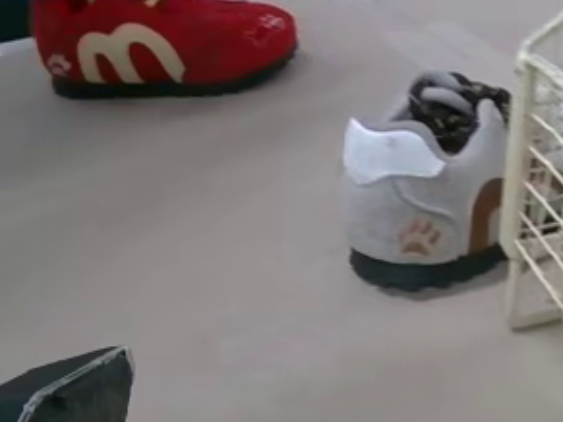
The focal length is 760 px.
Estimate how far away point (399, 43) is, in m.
0.499
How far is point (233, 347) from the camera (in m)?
0.280
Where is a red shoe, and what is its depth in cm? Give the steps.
Position in the image: (126, 31)
Edges: (31, 30), (294, 22)
Span in pixels = √((294 − 31)² + (30 − 22)²) = 263 px
Actual span ≈ 16.1 cm
Depth = focal length × actual span ÷ span in pixels = 760 × 16.1 ÷ 263 = 46.5 cm
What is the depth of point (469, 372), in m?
0.260
